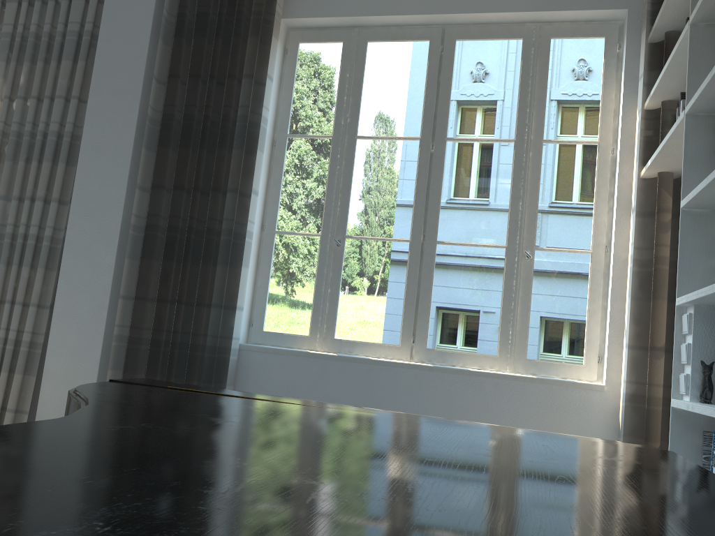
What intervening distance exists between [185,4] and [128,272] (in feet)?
5.54

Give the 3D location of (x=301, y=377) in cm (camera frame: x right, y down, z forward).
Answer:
(-31, 57, 346)

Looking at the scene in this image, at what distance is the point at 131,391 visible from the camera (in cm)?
137

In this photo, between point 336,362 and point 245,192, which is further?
point 245,192

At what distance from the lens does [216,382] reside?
3526 millimetres

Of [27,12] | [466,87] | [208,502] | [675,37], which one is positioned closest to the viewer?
[208,502]

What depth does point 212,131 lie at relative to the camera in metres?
3.77

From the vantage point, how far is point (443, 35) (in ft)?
12.0

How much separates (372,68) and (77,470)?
3.47m

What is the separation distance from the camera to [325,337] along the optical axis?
3.56 m

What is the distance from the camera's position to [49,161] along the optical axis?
12.9 ft

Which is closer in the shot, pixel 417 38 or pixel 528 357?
pixel 528 357

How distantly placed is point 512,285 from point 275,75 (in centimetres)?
190

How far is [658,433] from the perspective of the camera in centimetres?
288

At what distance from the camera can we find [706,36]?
239 cm

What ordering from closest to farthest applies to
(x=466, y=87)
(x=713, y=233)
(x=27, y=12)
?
(x=713, y=233) < (x=466, y=87) < (x=27, y=12)

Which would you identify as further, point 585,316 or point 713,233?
point 585,316

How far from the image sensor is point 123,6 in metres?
3.95

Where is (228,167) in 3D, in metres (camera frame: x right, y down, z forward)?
(-0.77, -0.65, 3.69)

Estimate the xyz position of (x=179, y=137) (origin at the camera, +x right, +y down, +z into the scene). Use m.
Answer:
(-1.07, -0.83, 3.71)

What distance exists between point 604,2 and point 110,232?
3099 mm

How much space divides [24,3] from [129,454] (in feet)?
14.8

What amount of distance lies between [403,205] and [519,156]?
696 mm
